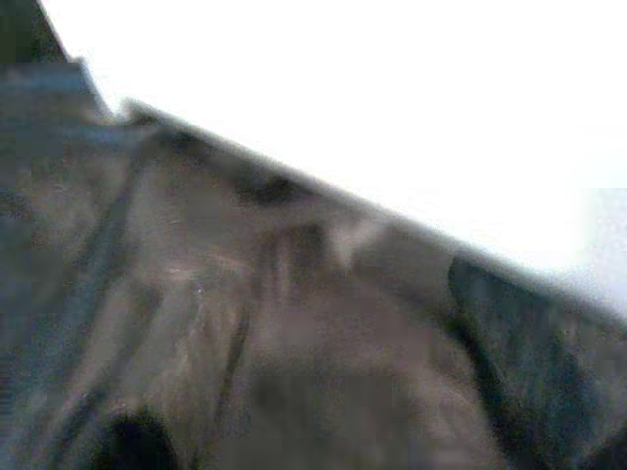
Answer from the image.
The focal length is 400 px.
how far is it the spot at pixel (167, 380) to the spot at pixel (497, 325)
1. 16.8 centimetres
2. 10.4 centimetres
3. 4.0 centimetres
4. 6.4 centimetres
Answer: 4.
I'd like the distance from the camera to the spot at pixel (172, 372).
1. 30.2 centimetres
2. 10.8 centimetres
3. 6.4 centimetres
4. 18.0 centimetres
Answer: 3.
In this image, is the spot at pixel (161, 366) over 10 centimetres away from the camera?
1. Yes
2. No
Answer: 2.
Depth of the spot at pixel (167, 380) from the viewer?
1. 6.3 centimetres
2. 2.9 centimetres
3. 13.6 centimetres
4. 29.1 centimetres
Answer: 1.
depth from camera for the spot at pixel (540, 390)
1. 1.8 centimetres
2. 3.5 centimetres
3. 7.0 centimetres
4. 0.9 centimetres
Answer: 3.
